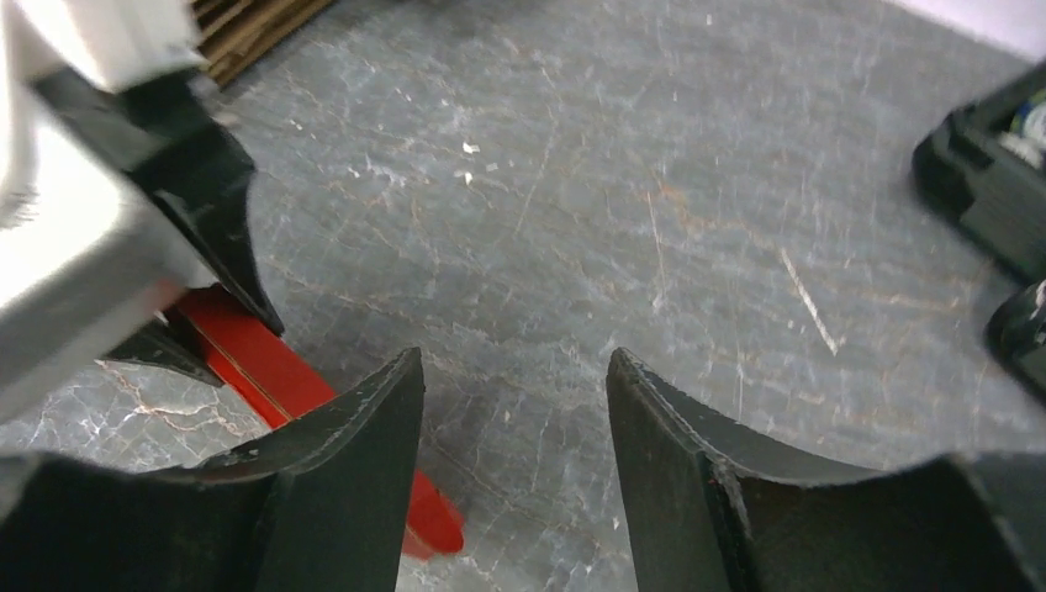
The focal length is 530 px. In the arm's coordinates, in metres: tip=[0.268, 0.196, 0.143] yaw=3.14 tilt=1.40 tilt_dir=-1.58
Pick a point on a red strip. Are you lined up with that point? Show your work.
Red strip: pixel (252, 360)
Spot straight below the gripper: (505, 461)
Offset right in the image ≈ -0.095 m
Offset up in the image ≈ 0.017 m
Image right, in the arm's axes = (cos(yaw), sin(yaw)) = (cos(3.14), sin(3.14)) = (-1.000, 0.002)
Image up, in the arm's axes = (-sin(yaw), cos(yaw)) = (-0.002, -1.000)
Move = offset right × image right + offset up × image up = -0.095 × (-1.000, 0.002) + 0.017 × (-0.002, -1.000) = (0.095, -0.017) m
New position = tip + move = (0.268, 0.196) + (0.095, -0.017) = (0.363, 0.179) m
Distance to move = √(0.095² + (-0.017)²) = 0.097 m
Lined up (within 0.02 m)? 0.097 ≥ 0.02, so no
